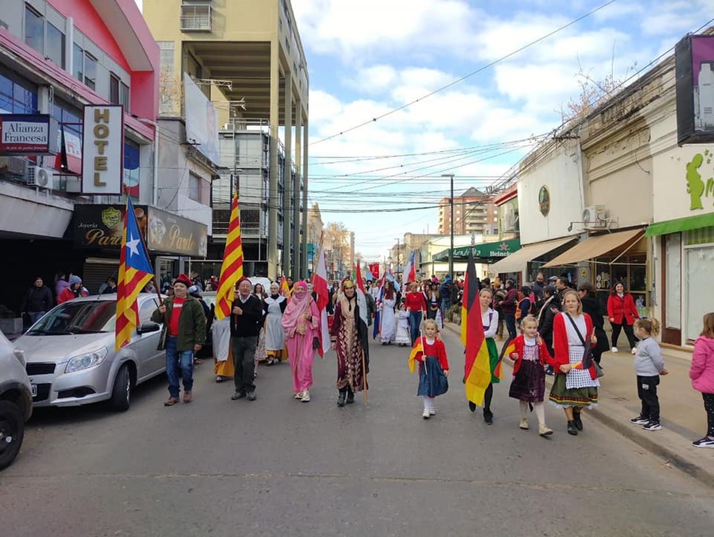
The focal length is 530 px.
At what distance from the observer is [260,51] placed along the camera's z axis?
121 feet

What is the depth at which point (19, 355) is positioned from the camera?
5352mm

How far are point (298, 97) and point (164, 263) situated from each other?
83.1 ft

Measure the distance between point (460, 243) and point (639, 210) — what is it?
50015 mm

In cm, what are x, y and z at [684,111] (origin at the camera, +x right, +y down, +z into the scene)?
(427, -205, 693)

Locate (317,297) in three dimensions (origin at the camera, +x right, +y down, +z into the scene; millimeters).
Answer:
(-654, 484, 8844)

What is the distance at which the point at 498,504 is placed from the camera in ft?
13.7

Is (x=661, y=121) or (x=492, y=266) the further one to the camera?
(x=492, y=266)

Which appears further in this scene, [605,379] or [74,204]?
[74,204]

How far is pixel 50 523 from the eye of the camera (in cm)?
380

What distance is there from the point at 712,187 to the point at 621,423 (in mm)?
6691

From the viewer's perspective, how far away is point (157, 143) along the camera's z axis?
21.7m

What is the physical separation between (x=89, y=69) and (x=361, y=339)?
1555 cm

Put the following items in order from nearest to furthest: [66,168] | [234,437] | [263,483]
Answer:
[263,483] < [234,437] < [66,168]

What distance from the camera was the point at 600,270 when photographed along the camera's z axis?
1662 centimetres

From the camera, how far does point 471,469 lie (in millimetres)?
4992

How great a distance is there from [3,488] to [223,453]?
1.86 metres

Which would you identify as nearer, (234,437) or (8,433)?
(8,433)

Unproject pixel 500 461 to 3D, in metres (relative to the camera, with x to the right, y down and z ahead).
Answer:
(1.43, 1.90, 5.26)

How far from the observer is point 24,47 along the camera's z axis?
43.6ft

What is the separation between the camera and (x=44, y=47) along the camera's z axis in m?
14.9

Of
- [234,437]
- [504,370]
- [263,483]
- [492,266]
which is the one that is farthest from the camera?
[492,266]

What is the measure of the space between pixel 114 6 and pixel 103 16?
0.66 metres
